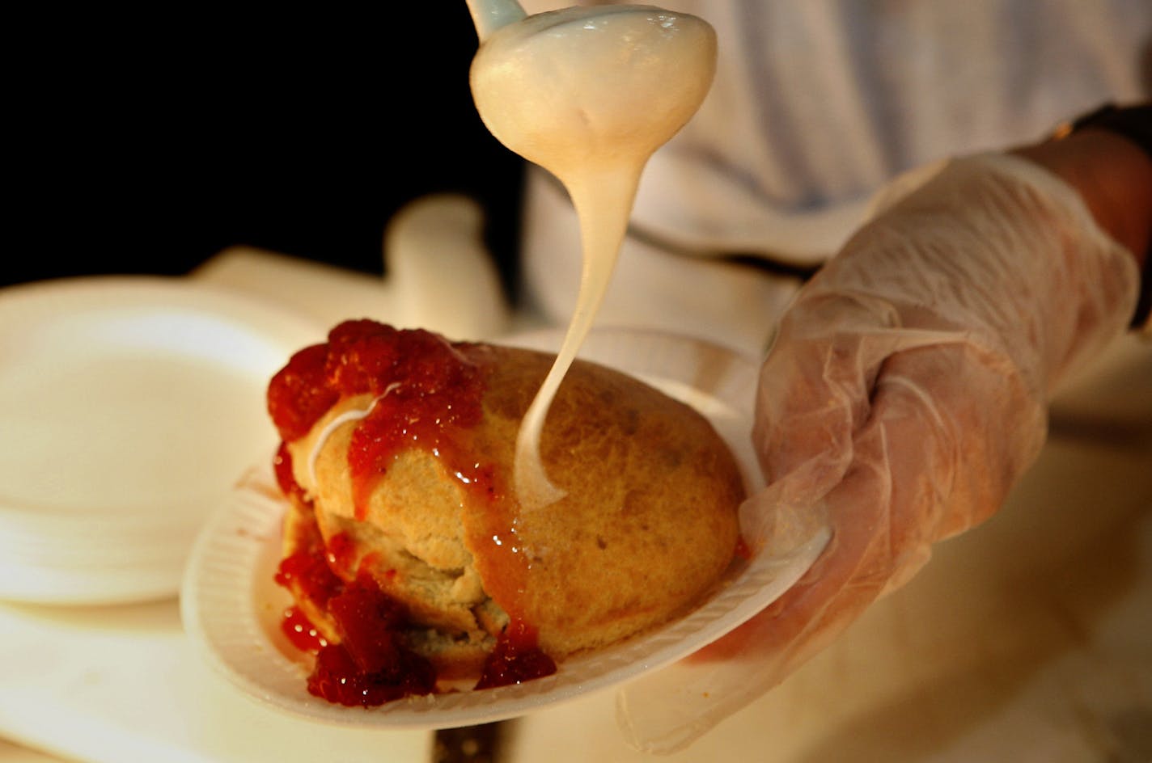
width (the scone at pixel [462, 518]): 4.4 inches
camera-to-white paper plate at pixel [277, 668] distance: 14.8 inches
